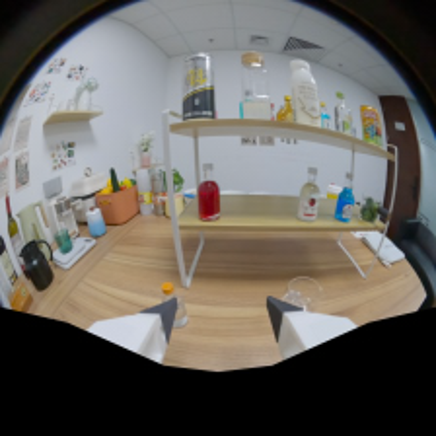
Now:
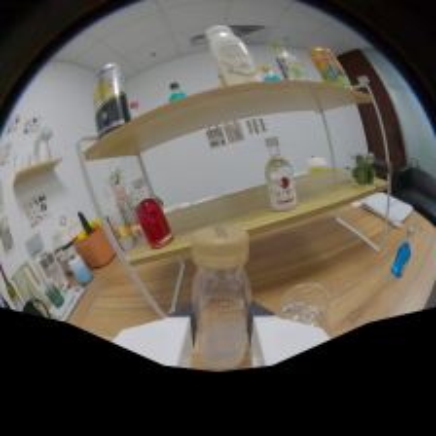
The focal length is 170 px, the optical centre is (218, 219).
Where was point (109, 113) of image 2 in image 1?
[201, 102]
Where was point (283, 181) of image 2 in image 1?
[311, 200]
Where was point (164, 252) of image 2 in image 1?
[211, 225]
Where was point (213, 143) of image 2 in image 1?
[244, 139]
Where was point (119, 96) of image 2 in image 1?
[210, 89]
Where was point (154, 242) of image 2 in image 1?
[204, 215]
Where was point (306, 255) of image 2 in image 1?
[306, 262]
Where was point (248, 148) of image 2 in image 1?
[275, 155]
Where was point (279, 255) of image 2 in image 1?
[285, 256]
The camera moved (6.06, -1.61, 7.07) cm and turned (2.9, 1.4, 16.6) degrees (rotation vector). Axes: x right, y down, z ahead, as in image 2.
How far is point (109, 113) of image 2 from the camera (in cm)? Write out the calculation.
Same point in image 1: (201, 102)
Lens distortion: too large to triangulate
Estimated depth ~ 15.3 cm
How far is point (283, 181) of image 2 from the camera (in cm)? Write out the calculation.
Same point in image 1: (311, 200)
Lens distortion: too large to triangulate
Estimated depth ~ 19.8 cm
